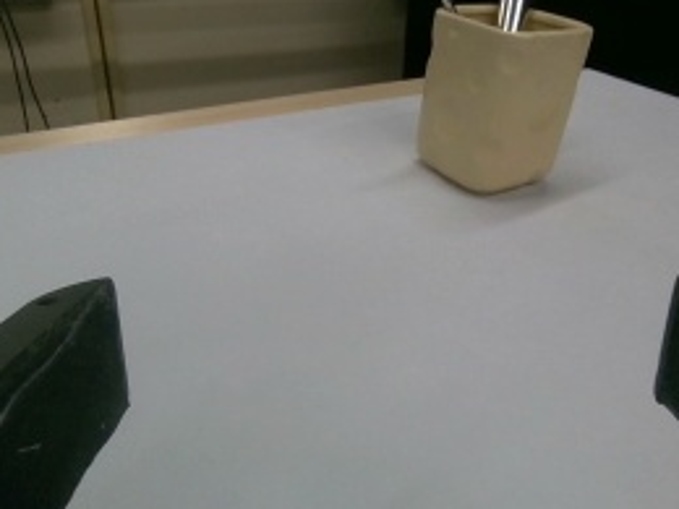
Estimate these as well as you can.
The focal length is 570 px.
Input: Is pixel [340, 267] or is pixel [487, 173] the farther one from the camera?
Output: Pixel [487, 173] is further away.
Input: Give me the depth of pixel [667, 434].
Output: Looks like 22.7 cm.
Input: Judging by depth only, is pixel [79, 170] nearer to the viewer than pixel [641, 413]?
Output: no
